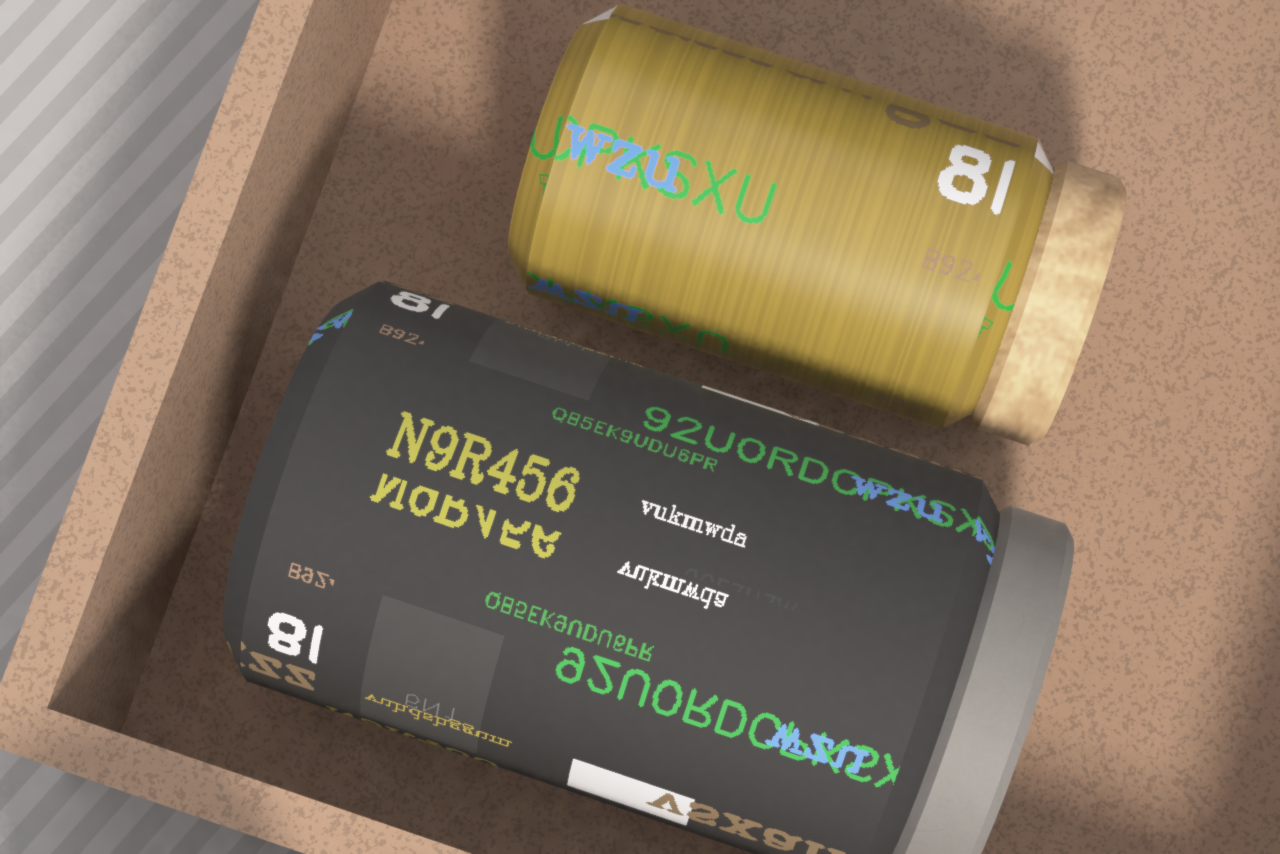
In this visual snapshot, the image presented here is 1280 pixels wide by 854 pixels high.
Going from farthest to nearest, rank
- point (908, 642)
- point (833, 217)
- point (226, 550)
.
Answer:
point (226, 550), point (833, 217), point (908, 642)

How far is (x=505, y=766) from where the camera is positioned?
1.768 feet

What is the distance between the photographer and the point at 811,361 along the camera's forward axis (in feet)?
1.828

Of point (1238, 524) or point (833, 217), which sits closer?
point (833, 217)

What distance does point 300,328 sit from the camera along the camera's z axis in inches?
23.67

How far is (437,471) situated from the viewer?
51.2 cm

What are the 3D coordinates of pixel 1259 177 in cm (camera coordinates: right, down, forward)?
(13.4, -5.4, 60.7)

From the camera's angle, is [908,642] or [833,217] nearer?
[908,642]

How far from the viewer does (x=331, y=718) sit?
586 millimetres

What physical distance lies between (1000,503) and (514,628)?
13.1 centimetres

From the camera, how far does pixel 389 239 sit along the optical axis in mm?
605

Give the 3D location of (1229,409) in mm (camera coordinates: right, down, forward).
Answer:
(125, -4, 598)

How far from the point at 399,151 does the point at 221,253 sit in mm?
85

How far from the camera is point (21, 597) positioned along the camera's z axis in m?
0.594

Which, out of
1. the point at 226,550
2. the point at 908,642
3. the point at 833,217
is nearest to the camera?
the point at 908,642

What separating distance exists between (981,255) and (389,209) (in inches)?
5.40

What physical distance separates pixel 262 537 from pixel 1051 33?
21.5 centimetres

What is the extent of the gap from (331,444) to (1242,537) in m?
0.201

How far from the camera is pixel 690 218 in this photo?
0.545 meters

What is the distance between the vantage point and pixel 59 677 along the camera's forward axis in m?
0.516

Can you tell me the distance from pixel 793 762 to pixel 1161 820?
10.9 centimetres

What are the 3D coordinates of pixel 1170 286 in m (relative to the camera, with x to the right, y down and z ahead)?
(0.114, -0.030, 0.603)
